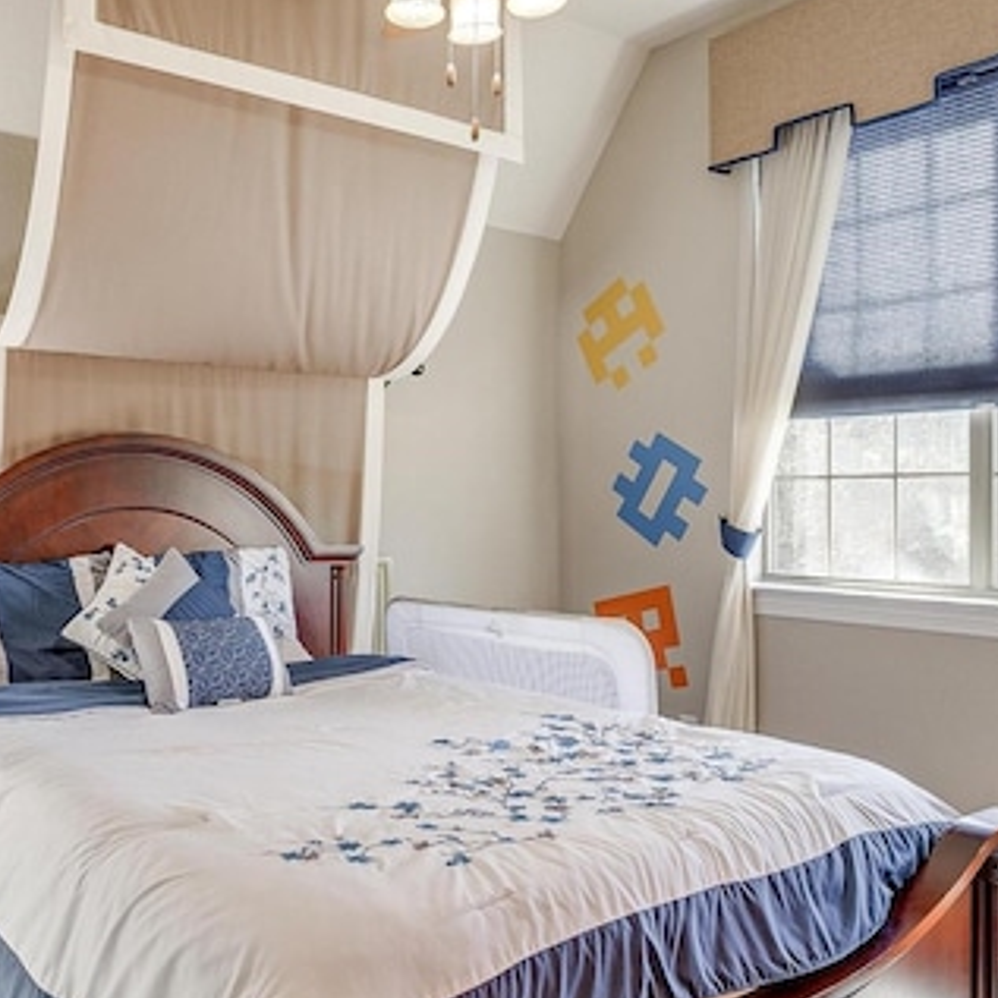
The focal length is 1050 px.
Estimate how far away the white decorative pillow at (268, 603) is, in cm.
338.3
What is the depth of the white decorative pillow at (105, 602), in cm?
299.6
